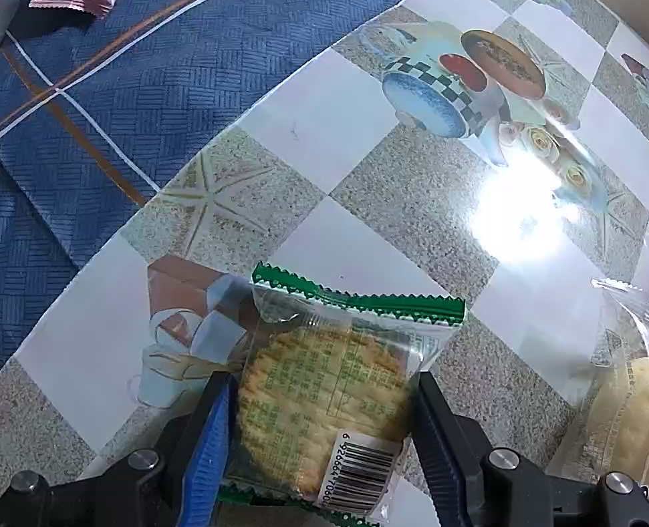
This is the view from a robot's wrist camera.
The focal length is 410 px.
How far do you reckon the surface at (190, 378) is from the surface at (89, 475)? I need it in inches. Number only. 2.0
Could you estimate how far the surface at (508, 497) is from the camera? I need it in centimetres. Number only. 6.1
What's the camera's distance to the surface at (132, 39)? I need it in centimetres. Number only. 16.3
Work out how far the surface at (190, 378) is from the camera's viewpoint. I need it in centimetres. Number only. 12.3
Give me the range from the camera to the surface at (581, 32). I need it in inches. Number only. 8.5
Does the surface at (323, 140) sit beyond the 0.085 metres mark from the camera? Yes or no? Yes
